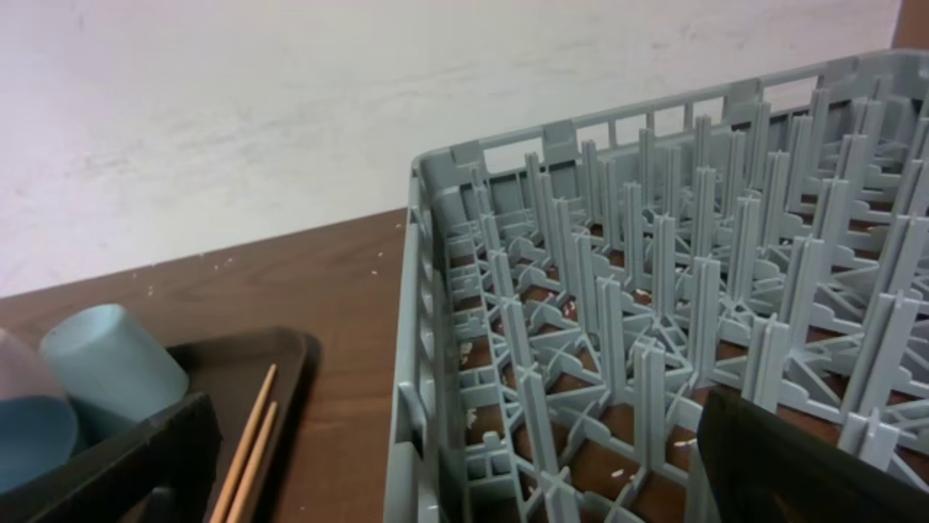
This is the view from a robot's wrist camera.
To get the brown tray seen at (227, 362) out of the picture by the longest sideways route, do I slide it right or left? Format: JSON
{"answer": "right"}
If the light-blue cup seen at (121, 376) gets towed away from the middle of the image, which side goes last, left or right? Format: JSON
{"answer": "right"}
